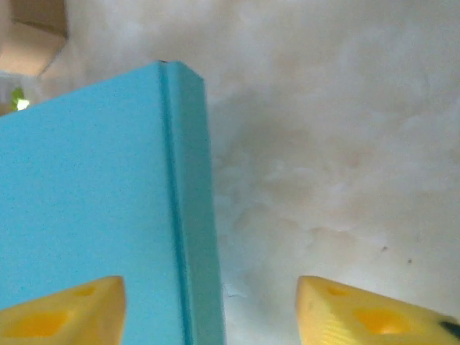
The distance separating the brown cardboard box at pixel (26, 14) from the fingertips is 33.7cm.
